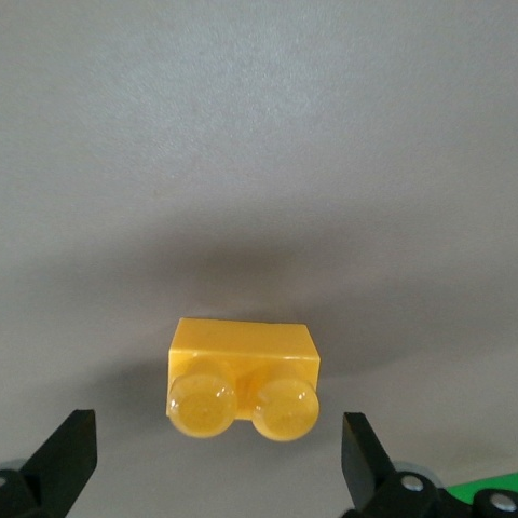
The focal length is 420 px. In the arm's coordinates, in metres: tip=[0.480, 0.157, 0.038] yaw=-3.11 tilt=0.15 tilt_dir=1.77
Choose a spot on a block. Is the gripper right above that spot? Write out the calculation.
Block: at (251, 371)
Spot straight below the gripper: (220, 421)
Offset right in the picture: about 0.014 m
Offset up in the picture: about 0.017 m
Picture right, in the arm's axes = (cos(yaw), sin(yaw)) = (cos(-3.11), sin(-3.11)) = (-1.000, -0.032)
Picture up, in the arm's axes = (-sin(yaw), cos(yaw)) = (0.032, -1.000)
Move = offset right * picture right + offset up * picture up = 0.014 * (-1.000, -0.032) + 0.017 * (0.032, -1.000) = (-0.013, -0.017) m
New position = tip + move = (0.480, 0.157) + (-0.013, -0.017) = (0.467, 0.140) m
Distance to move = sqrt((-0.013)^2 + (-0.017)^2) = 0.021 m
Lined up (within 0.02 m)? 0.021 >= 0.02, so no
